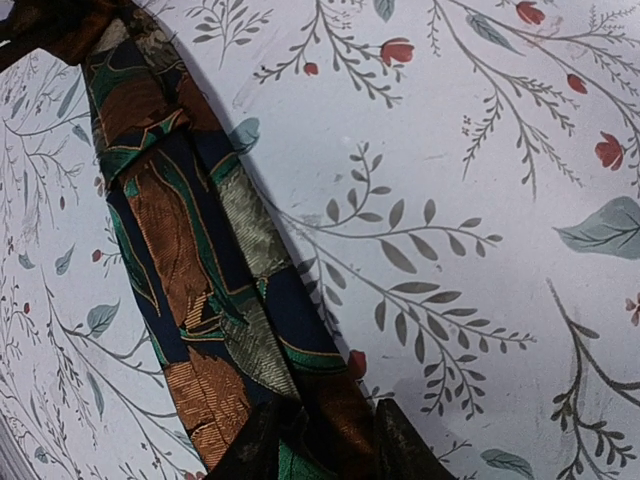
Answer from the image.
In three-dimensional space, how far apart are the spot at pixel <172, 91> and the spot at pixel <134, 293>? Answer in a sentence. Answer: The segment joining the spot at pixel <172, 91> and the spot at pixel <134, 293> has a length of 8.4 centimetres.
How far back from the lens is the spot at pixel <190, 204>? Answer in a sentence. Answer: The image puts the spot at pixel <190, 204> at a depth of 11.2 centimetres.
Quick one: the spot at pixel <565, 95> or the spot at pixel <224, 137>, which is farther out from the camera? Answer in a sentence. Answer: Of the spot at pixel <224, 137> and the spot at pixel <565, 95>, the more distant from the viewpoint is the spot at pixel <224, 137>.
Which one is more distant from the lens: the spot at pixel <134, 293> or the spot at pixel <558, 47>? Answer in a sentence. Answer: Measured from the camera, the farther of the spot at pixel <134, 293> and the spot at pixel <558, 47> is the spot at pixel <134, 293>.
Which is at less depth: the spot at pixel <495, 320> or the spot at pixel <172, 91>? Answer in a sentence. Answer: When the spot at pixel <495, 320> and the spot at pixel <172, 91> are compared by distance to the camera, the closer is the spot at pixel <495, 320>.
Calculate the distance from the spot at pixel <190, 204> to the spot at pixel <224, 137>. Answer in a sentence. Answer: Between the spot at pixel <190, 204> and the spot at pixel <224, 137>, the distance is 2.7 centimetres.
